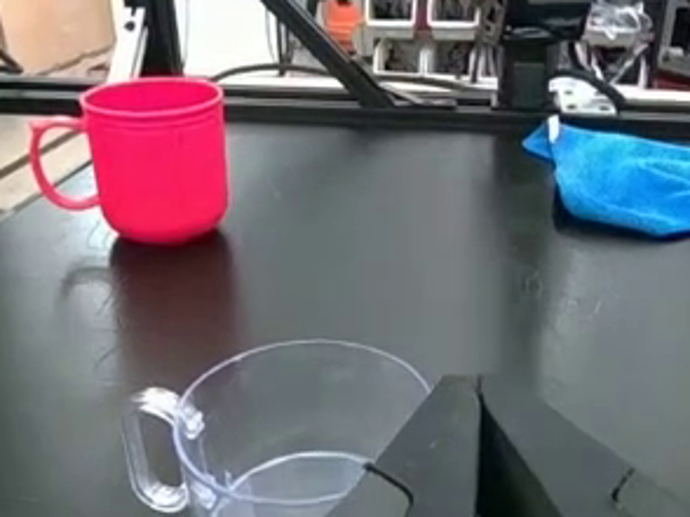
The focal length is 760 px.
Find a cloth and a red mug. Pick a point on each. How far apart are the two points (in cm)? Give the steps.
Cloth: pixel (658, 189), depth ≈ 53.8 cm
Red mug: pixel (151, 121), depth ≈ 44.5 cm
Difference in the image plane ≈ 33.3 cm
Depth difference = 53.8 - 44.5 = 9.3 cm
Distance = √(difference in the image plane² + depth difference²) = √(33.3² + 9.3²) = 34.6 cm
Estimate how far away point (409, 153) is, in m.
0.66
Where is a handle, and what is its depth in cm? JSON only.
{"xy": [78, 207], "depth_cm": 49.9}
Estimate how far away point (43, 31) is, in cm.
366.8
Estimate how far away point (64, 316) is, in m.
0.41
